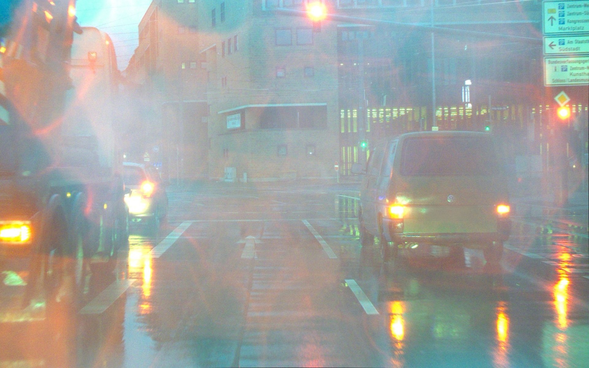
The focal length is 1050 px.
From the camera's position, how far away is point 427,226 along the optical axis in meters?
14.4

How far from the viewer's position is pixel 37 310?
851cm

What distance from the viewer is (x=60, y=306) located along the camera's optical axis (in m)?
8.38

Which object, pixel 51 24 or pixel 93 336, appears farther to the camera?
pixel 51 24

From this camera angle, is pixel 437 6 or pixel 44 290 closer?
pixel 44 290

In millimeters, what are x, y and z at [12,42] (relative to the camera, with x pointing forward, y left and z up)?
(9016, 2405, 1178)

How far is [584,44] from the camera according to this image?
35.1m

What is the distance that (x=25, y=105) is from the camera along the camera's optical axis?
30.0ft

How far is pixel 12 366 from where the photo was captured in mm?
8220

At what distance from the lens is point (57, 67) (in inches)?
359

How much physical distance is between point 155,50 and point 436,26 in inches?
1096

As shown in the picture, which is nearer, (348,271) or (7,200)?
(7,200)

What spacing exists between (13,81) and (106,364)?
2.60 m

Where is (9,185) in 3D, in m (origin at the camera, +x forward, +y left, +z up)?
(9.10, 2.45, -0.04)

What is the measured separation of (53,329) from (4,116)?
201cm

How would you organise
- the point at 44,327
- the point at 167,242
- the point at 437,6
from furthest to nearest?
the point at 437,6, the point at 167,242, the point at 44,327

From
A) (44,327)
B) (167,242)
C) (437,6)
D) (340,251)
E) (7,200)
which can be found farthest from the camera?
(437,6)

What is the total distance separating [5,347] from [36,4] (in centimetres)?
294

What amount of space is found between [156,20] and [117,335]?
2712 millimetres

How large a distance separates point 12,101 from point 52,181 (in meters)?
0.90

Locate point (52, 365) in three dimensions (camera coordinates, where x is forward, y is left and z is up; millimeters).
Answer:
(8259, 1884, -1445)

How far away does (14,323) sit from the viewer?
8312 mm

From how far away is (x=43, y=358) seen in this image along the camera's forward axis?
318 inches
